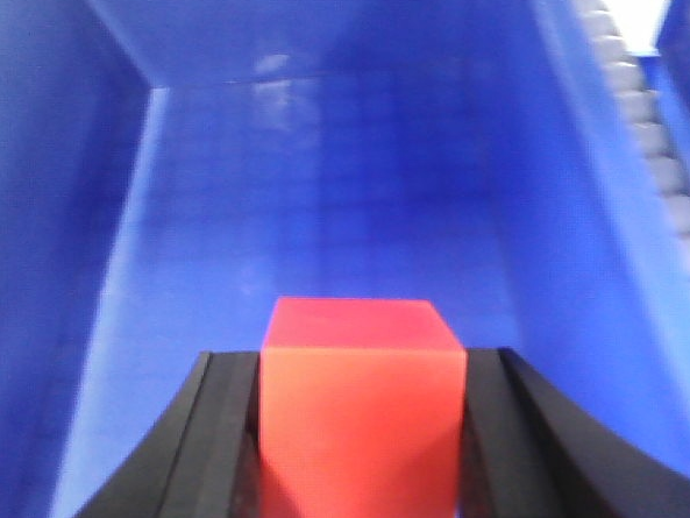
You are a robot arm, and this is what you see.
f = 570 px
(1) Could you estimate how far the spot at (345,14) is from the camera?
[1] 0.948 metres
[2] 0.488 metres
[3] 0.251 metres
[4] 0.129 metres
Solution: 2
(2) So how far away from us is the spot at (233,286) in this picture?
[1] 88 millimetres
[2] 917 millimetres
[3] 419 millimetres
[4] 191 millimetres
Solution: 3
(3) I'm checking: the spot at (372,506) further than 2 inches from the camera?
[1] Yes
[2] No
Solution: 1
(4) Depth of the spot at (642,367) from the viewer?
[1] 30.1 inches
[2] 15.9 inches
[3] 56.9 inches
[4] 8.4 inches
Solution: 4
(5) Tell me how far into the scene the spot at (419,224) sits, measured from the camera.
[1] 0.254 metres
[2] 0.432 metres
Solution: 2
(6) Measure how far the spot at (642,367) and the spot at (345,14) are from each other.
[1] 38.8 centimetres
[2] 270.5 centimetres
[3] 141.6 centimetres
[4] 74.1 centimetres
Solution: 1
